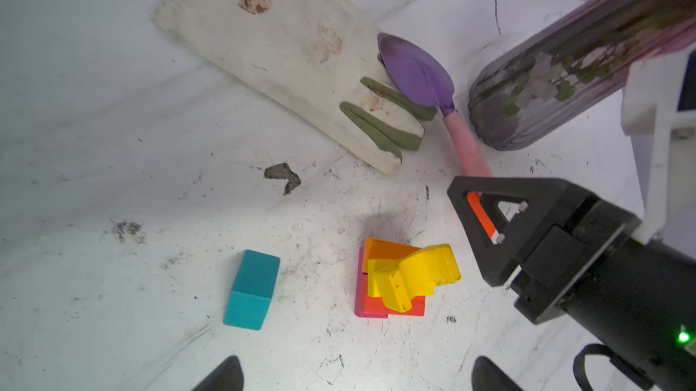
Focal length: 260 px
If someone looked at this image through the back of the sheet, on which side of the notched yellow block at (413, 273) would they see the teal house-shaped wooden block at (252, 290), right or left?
right
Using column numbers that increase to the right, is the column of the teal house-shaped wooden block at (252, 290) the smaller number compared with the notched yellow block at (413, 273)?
yes
